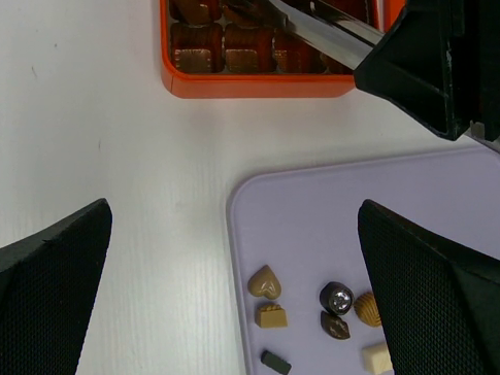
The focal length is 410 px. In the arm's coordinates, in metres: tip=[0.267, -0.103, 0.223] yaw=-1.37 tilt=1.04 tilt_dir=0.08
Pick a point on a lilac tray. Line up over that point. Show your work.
Lilac tray: pixel (294, 217)
Spot straight below the gripper: (188, 218)
Error right in the picture ≈ 0.096 m
Error up in the picture ≈ 0.001 m
Picture right, in the arm's axes = (cos(yaw), sin(yaw)) = (cos(-1.37), sin(-1.37)) = (0.199, -0.980)
Picture up, in the arm's axes = (-sin(yaw), cos(yaw)) = (0.980, 0.199)
Move = error right × picture right + error up × picture up = 0.096 × (0.199, -0.980) + 0.001 × (0.980, 0.199) = (0.020, -0.094) m
New position = tip + move = (0.267, -0.103) + (0.020, -0.094) = (0.287, -0.197) m
Length of the move = √(0.020² + (-0.094)²) = 0.096 m
Lined up before the move (within 0.02 m)? 0.096 ≥ 0.02, so no
